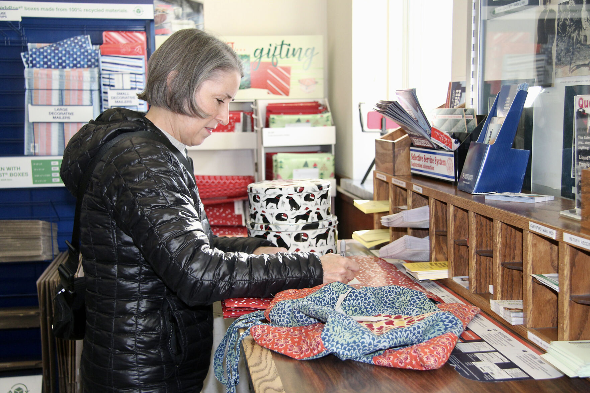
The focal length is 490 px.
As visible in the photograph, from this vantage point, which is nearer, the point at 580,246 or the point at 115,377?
the point at 580,246

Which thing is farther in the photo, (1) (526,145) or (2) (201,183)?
(2) (201,183)

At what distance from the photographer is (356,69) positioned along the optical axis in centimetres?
326

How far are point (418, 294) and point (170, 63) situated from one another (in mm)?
874

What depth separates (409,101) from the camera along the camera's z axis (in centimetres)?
165

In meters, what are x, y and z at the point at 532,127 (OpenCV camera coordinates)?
(0.74, -0.21, 1.51)

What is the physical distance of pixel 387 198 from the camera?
2.17m

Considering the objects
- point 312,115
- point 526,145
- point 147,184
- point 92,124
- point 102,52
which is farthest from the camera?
point 312,115

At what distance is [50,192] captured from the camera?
3.03 m

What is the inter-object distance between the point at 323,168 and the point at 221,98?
2110 mm

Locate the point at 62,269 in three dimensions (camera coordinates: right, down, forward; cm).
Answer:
(-68, 21, 143)

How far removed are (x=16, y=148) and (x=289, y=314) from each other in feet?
8.35

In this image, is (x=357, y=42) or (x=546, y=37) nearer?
(x=546, y=37)

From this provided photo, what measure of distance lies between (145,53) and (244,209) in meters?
1.19

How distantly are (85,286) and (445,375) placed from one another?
102 centimetres

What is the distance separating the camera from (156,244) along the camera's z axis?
1.07 metres

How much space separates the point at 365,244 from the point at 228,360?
1.03 metres

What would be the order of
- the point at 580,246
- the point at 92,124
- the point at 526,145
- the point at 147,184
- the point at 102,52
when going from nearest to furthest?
the point at 580,246 < the point at 147,184 < the point at 92,124 < the point at 526,145 < the point at 102,52

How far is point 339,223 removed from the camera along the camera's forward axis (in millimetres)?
3721

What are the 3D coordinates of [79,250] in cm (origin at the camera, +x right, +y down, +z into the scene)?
(-61, 15, 138)

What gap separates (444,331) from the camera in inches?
41.2

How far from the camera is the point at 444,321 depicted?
3.51ft

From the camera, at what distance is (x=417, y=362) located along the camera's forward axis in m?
0.97
